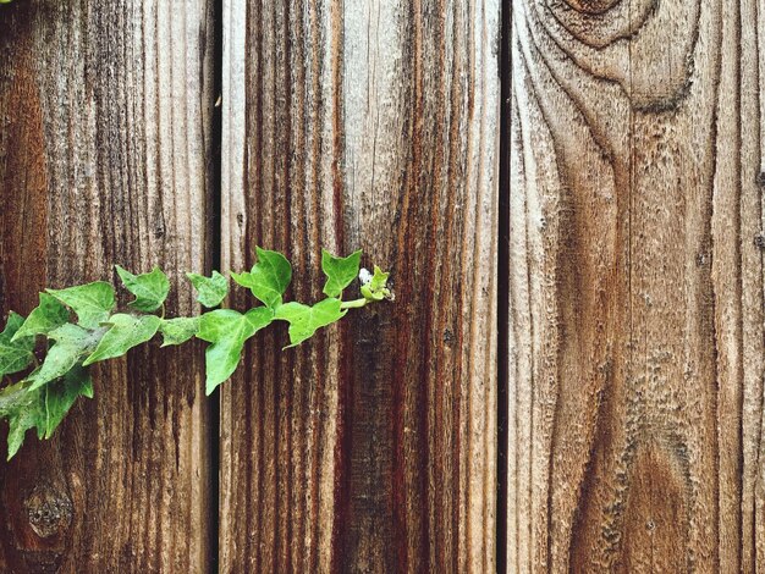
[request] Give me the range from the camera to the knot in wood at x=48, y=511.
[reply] 506 mm
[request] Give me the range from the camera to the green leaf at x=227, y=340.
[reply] 479 mm
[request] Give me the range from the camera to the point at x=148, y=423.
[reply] 504 mm
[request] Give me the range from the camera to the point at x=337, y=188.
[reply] 496 mm
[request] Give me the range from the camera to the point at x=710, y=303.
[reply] 485 mm
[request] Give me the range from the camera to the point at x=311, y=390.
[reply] 499 mm
